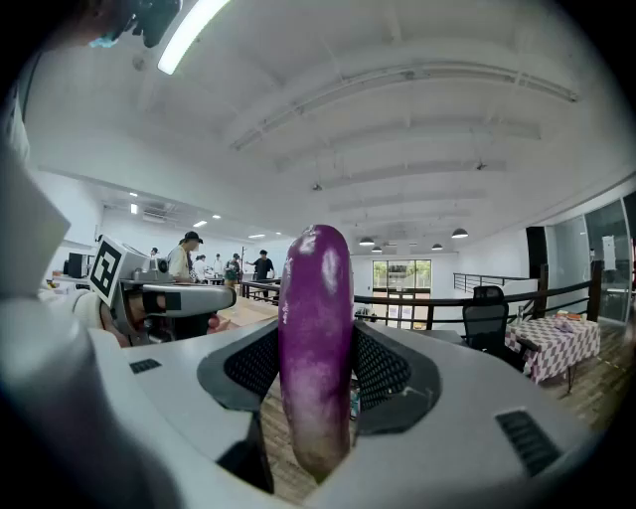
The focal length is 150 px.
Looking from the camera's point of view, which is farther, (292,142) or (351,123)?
(292,142)

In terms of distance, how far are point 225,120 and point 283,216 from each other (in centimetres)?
259.1

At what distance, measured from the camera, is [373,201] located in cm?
535.9

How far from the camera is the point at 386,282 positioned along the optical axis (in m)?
8.444

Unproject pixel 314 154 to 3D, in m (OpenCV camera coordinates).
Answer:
(-0.104, -2.035, 3.024)

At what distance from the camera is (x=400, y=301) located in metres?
1.495

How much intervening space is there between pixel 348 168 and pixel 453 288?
26.289 feet

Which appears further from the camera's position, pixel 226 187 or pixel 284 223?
pixel 284 223

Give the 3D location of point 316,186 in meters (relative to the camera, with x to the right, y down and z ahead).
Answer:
(-0.056, -1.240, 2.980)

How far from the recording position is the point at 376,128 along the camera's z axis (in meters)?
2.294

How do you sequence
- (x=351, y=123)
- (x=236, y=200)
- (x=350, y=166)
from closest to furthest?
(x=351, y=123) < (x=236, y=200) < (x=350, y=166)

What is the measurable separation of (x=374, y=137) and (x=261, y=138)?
81.85 inches

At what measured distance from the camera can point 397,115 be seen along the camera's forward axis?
6.221 ft

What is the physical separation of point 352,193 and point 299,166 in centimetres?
229.4

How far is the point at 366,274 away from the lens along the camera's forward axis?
28.940ft

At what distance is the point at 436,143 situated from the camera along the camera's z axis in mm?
2354

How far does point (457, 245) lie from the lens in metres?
6.278

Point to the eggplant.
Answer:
[314, 343]
